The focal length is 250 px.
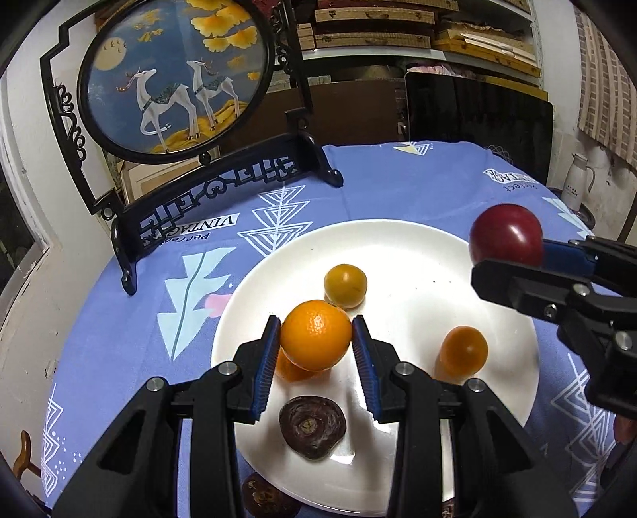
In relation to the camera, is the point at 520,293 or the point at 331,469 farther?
the point at 331,469

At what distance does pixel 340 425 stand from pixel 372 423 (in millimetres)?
29

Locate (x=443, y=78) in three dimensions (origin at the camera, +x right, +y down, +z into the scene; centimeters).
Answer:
(54.7, -78.3, 71.4)

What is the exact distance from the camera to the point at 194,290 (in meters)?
0.264

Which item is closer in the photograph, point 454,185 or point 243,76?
point 243,76

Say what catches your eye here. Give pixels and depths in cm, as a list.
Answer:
- white plate (398, 247): 24.3 cm
- small orange fruit (463, 352): 13.3 cm
- blue tablecloth (398, 187): 37.0 cm
- yellow fruit (344, 285): 19.3 cm
- black-framed round deer screen (179, 75): 23.0 cm
- dark wrinkled fruit (313, 425): 12.4 cm

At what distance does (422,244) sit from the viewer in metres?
0.234

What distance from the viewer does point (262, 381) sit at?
7.7 centimetres

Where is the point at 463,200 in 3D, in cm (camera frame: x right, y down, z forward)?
(22.5, -9.3, 31.4)

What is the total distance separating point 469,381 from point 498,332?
0.467 ft

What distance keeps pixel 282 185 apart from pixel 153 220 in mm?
240

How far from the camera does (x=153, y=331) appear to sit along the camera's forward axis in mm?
228

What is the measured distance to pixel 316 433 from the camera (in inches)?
4.73

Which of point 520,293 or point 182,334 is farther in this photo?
point 182,334

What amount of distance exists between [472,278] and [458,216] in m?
0.252

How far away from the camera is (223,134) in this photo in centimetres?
31.7

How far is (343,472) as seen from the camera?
11.3cm

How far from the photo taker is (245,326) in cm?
19.3
